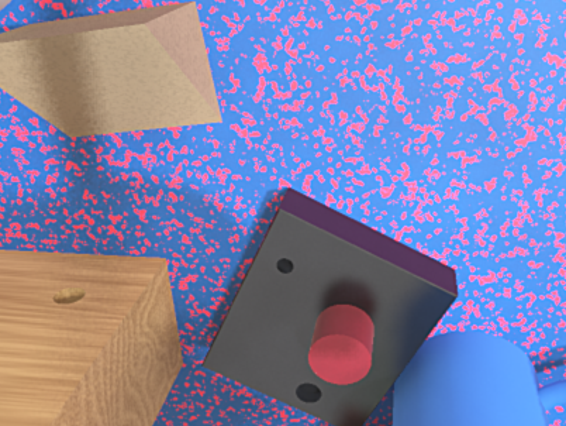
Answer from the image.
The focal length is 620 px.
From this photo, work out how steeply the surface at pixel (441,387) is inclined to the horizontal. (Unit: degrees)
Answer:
90°
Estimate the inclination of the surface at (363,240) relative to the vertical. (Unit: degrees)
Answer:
0°
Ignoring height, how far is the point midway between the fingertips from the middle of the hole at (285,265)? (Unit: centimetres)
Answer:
3.5 cm
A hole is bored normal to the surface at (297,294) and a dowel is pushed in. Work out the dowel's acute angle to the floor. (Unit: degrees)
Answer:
90°
